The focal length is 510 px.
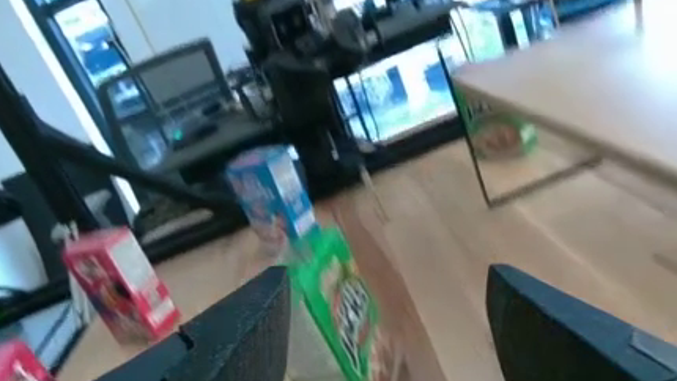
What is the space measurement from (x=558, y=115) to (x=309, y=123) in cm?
47.0

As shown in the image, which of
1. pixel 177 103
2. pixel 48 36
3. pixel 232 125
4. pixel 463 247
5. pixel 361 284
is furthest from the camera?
pixel 48 36

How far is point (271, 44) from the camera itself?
1.982ft

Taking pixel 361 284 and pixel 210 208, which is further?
pixel 210 208

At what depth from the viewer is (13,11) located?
3.254 metres

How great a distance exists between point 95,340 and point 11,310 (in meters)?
0.279

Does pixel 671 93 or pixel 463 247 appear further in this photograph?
pixel 463 247

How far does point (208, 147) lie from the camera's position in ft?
3.753

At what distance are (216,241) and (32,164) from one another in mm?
274

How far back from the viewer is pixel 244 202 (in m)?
0.639

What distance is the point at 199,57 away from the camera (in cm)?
175.2

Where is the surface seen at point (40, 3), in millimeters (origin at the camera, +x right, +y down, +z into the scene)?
(-1971, -1232, 3386)

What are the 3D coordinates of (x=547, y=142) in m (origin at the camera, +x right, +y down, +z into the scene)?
(0.263, -0.060, 0.638)

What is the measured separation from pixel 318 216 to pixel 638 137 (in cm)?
49.9

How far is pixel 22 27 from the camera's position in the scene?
129.73 inches

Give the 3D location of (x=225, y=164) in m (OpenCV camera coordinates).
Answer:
(-0.249, -0.058, 1.135)

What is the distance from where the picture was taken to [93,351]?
0.598 m

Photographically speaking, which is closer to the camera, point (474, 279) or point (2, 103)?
point (474, 279)

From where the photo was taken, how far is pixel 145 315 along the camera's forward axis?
21.77 inches

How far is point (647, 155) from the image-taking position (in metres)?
0.224

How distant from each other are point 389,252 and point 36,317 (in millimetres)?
590

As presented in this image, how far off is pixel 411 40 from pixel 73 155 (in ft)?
2.369

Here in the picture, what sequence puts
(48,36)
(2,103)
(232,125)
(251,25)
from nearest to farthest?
(251,25), (2,103), (232,125), (48,36)
